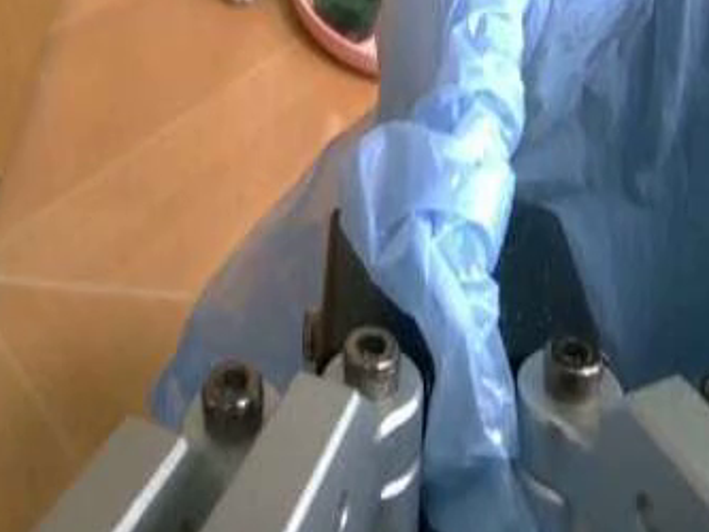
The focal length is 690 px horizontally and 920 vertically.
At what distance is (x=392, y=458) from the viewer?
9.2 centimetres

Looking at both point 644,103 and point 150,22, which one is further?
point 150,22

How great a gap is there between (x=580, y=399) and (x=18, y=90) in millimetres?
549

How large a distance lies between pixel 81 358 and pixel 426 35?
44.0cm

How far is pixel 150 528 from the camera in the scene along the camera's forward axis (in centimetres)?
7.8

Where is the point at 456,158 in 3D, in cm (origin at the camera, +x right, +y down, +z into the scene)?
(1.4, -1.1, 9.1)

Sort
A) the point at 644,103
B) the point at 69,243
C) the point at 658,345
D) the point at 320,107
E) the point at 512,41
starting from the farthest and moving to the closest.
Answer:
the point at 320,107 > the point at 69,243 > the point at 658,345 > the point at 644,103 > the point at 512,41

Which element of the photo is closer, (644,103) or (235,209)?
(644,103)

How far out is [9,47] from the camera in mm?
511

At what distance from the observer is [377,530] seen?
0.317ft

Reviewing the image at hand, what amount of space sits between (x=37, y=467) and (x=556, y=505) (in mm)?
427

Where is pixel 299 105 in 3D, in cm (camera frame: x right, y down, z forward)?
(-5.2, -11.5, 64.7)

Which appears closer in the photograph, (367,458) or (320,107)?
(367,458)

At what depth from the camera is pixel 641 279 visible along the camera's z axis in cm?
24.0

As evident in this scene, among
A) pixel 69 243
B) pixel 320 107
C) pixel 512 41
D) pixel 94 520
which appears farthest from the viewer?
pixel 320 107

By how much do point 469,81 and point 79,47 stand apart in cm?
60.2

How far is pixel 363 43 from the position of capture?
665 mm

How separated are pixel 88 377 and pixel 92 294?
5.2 centimetres

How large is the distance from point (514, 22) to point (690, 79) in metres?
0.123

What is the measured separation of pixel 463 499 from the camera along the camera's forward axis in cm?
9.5

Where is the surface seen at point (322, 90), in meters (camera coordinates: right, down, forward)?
(-0.031, -0.129, 0.662)

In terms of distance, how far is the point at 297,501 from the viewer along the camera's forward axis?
0.072 metres

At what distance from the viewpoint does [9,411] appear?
0.458 meters
